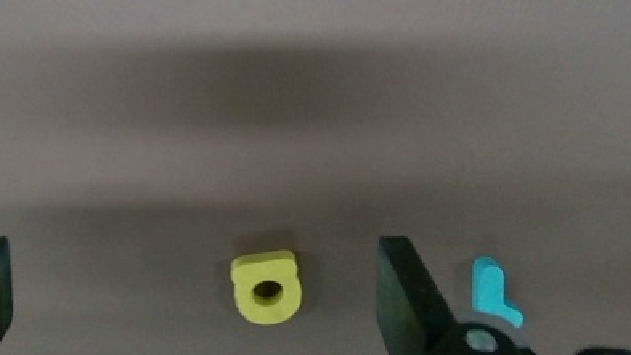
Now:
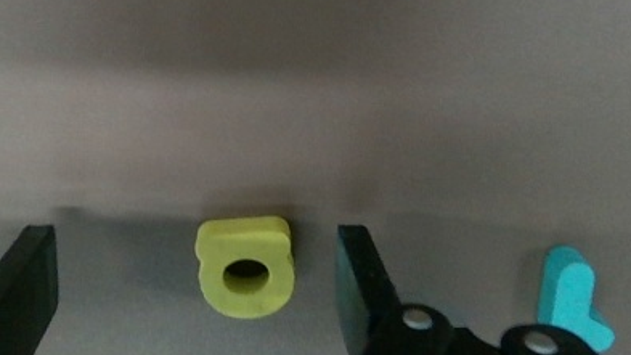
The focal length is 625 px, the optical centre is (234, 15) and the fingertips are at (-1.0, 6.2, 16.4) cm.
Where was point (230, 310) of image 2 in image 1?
[258, 319]
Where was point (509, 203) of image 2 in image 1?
[443, 227]
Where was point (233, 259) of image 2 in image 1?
[258, 281]
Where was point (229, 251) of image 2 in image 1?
[255, 275]
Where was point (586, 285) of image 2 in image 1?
[499, 281]
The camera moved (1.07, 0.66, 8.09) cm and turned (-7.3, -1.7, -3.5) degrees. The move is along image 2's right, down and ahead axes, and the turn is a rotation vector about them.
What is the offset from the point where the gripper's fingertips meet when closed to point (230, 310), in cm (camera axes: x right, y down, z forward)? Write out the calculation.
Same point in image 1: (258, 319)
Lens distortion: small
Without the rotation = (258, 319) rotated by (7.3, 1.7, 3.5) degrees = (260, 227)
Parallax in y = 227 - 310 = -83 px
Pixels from centre = 227 - 15 = 212 px
Depth = (focal length × move down - pixels from centre × move ahead) / parallax = (625 × 0.66 - 212 × 8.09) / (-83) = (412.5 - 1715.08) / (-83) = -1302.58 / (-83) = 15.7 cm
Right of the camera = (x - centre x) × depth / focal length = (230 - 234) × 15.7 / 625 = -0.1 cm
Down from the camera = (y - centre y) × depth / focal length = (310 - 15) × 15.7 / 625 = 7.4 cm
From the fingertips = (right, down, depth) - fingertips = (-0.1, 7.4, 15.7) - (-1.0, 6.2, 16.4) = (0.9, 1.2, -0.7) cm
Between the fingers? maybe
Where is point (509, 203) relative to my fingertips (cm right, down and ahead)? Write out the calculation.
Same point in image 1: (443, 227)
Lens distortion: small
Without the rotation = (443, 227) rotated by (7.3, 1.7, 3.5) degrees = (445, 156)
Parallax in x = 445 - 509 = -64 px
Pixels from centre = 445 - 234 = 211 px
Depth = (focal length × move right - pixels from centre × move ahead) / parallax = (625 × 1.07 - 211 × 8.09) / (-64) = (668.75 - 1706.99) / (-64) = -1038.24 / (-64) = 16.2 cm
Right of the camera = (x - centre x) × depth / focal length = (509 - 234) × 16.2 / 625 = 7.1 cm
Down from the camera = (y - centre y) × depth / focal length = (203 - 15) × 16.2 / 625 = 4.9 cm
From the fingertips = (right, down, depth) - fingertips = (7.1, 4.9, 16.2) - (-1.0, 6.2, 16.4) = (8.1, -1.3, -0.2) cm
Between the fingers? no
